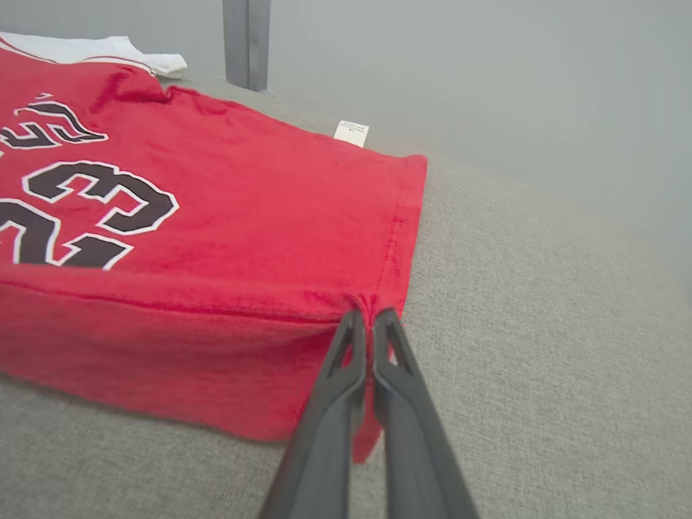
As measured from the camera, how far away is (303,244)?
0.707 ft

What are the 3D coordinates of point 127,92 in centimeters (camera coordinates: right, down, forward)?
(-16.3, -12.4, 28.7)

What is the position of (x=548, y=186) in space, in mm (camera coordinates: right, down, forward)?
(347, -125, 620)

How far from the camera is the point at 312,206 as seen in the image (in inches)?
9.54

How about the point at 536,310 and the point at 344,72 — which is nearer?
the point at 536,310

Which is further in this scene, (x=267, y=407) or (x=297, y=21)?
(x=297, y=21)

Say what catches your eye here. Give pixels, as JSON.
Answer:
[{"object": "jersey", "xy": [111, 341]}]

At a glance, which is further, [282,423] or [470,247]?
[470,247]

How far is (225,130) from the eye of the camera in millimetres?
288

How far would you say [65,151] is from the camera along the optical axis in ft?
0.75

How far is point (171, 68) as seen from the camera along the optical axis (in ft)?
1.12

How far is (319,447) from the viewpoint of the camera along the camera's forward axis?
0.195 ft

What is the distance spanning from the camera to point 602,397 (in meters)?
0.19

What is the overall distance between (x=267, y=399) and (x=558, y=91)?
0.60m

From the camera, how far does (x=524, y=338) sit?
208 mm

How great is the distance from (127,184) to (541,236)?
29.7 cm

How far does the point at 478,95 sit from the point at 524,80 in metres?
0.07

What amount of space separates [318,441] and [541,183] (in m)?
0.68
